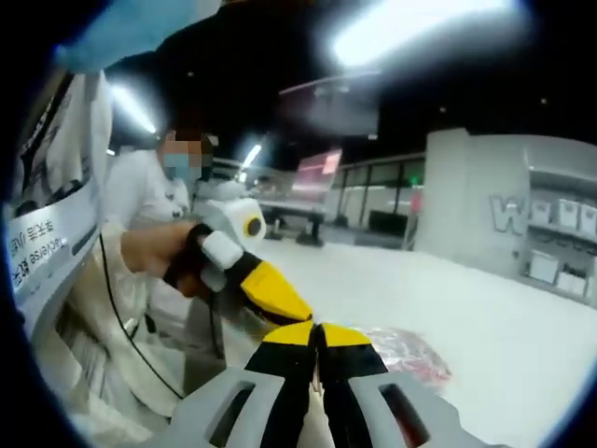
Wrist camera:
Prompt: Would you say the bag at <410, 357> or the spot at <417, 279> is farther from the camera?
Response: The spot at <417, 279>.

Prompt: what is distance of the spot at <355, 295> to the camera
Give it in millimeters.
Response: 288 millimeters.

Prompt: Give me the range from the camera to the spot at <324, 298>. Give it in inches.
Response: 10.3 inches.

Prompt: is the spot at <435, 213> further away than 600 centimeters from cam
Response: No.

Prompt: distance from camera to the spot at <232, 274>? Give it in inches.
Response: 5.1 inches.

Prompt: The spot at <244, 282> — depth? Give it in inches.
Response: 5.0 inches.

